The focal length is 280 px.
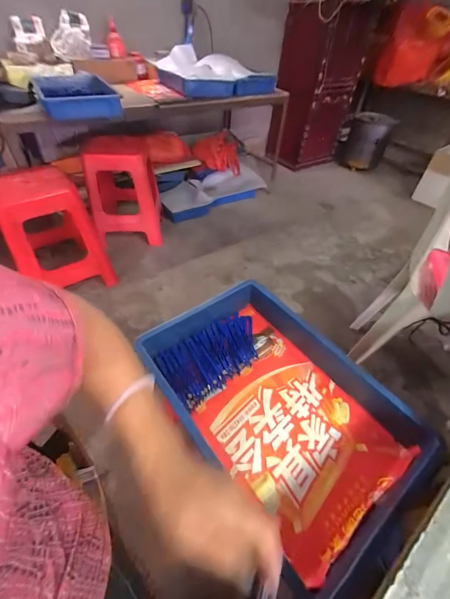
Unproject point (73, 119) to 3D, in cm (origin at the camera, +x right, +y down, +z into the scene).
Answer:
(-61.6, -73.3, 113.9)

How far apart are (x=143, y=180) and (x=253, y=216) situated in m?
0.706

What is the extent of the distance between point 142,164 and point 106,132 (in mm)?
394

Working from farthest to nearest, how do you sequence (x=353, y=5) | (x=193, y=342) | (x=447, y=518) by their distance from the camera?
(x=353, y=5)
(x=193, y=342)
(x=447, y=518)

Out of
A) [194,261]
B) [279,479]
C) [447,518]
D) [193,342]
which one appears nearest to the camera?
[447,518]

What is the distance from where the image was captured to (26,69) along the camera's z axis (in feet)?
4.233

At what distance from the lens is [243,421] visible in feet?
1.571

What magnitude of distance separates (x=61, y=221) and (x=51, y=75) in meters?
0.712

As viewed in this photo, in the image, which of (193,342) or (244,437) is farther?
(193,342)

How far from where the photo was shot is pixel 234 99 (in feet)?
5.340

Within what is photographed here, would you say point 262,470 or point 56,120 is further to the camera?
point 56,120

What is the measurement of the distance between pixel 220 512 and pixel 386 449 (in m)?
0.351

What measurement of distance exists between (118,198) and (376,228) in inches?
68.73

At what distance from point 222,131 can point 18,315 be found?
2.416 metres

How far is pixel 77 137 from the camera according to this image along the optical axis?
4.992 ft

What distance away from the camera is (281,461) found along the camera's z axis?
43.9cm

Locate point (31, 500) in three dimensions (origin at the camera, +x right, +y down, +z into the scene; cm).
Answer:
(-21.2, 22.1, 30.7)

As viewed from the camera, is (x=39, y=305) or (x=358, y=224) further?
(x=358, y=224)

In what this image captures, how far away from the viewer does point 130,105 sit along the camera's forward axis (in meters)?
1.291

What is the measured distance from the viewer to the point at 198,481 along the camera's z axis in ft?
0.847

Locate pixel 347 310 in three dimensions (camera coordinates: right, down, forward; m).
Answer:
(0.569, 0.051, 1.302)

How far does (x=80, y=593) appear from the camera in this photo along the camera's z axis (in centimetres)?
29.2

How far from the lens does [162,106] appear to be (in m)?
1.335
